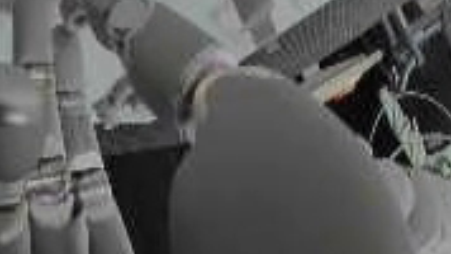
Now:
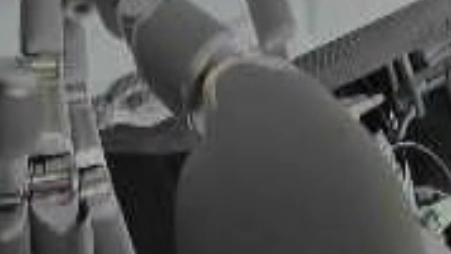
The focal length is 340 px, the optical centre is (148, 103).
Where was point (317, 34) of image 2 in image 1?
[302, 4]
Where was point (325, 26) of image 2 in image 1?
out of view
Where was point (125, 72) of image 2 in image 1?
[123, 72]
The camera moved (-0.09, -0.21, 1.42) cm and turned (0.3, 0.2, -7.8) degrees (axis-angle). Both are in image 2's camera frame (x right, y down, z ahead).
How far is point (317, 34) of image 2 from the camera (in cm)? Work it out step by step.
In image 1: (302, 4)
Lens distortion: too large to triangulate
Depth ≈ 31.2 cm
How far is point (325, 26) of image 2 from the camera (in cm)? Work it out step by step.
In image 1: out of view, so can't triangulate
Depth ≈ 29.8 cm
